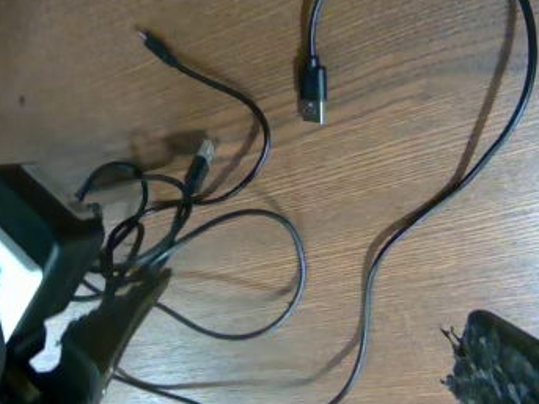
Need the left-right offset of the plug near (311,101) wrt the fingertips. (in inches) 1.5 in right
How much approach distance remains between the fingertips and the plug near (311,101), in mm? approximately 178 mm
